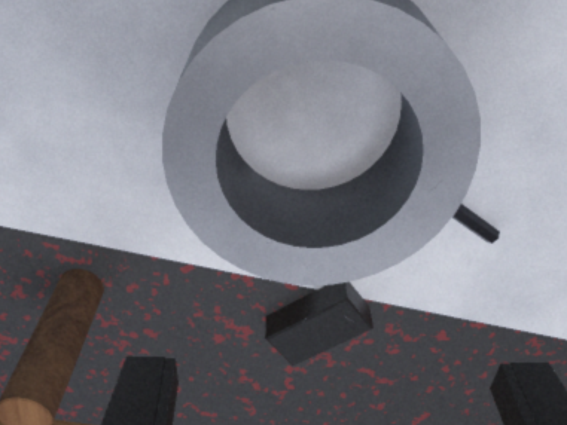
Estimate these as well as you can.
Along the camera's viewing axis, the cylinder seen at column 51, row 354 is 24.6 centimetres out.
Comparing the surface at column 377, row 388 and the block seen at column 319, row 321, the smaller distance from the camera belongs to the block seen at column 319, row 321.
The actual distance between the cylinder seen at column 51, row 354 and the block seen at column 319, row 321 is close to 13.2 centimetres.
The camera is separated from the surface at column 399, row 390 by 35.0 centimetres.
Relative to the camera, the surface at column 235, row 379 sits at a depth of 34.6 centimetres.
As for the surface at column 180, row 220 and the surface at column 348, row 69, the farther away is the surface at column 180, row 220.
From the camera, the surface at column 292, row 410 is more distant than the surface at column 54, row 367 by 12.0 centimetres.
